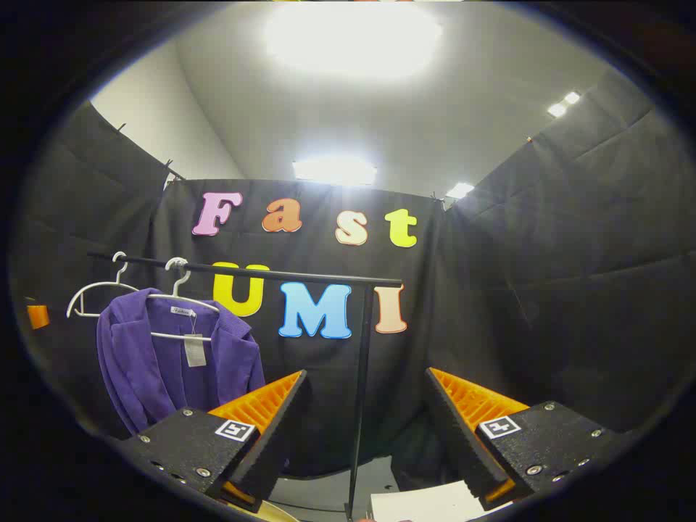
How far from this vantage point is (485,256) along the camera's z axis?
920mm

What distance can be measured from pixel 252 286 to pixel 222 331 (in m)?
0.818

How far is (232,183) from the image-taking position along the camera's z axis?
143.6 cm

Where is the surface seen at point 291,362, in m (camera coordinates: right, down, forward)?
(-0.310, 0.611, 1.112)

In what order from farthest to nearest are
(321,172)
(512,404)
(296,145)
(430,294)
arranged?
(321,172)
(296,145)
(430,294)
(512,404)

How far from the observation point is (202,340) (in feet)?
1.478

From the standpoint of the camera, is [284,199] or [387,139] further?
[387,139]

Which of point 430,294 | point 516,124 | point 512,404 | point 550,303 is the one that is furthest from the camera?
point 516,124

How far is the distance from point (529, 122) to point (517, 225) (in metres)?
2.843

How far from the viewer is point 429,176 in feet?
12.245

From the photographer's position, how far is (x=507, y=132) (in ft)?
7.104

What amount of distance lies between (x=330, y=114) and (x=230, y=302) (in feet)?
8.511

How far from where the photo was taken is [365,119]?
241.7 centimetres

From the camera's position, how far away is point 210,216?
1.325m

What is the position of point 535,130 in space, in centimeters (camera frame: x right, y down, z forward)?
(254.7, -213.7, 190.6)

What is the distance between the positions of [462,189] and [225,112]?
4140 mm

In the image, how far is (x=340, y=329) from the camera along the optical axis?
3.999 ft

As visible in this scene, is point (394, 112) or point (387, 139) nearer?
point (394, 112)

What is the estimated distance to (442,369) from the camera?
986mm

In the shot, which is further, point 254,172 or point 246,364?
point 254,172

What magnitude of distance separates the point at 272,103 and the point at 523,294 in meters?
3.043

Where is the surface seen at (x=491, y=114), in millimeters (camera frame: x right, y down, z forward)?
(1698, -2090, 1889)

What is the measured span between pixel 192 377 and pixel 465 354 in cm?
108.1
